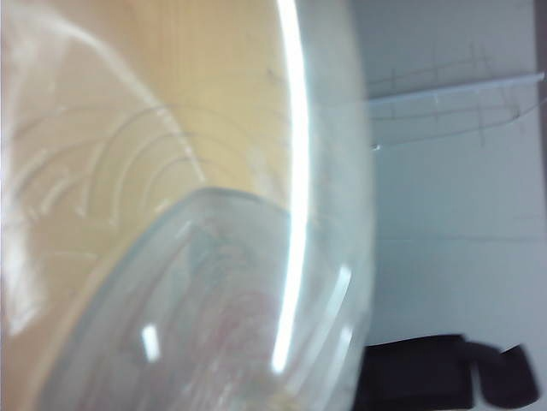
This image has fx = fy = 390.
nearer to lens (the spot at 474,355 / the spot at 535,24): the spot at 474,355
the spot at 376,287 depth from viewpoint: 1.79 m
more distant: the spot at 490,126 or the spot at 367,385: the spot at 490,126
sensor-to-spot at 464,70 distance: 1.59 m
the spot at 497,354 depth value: 1.24 m
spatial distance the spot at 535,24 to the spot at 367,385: 1.47 m
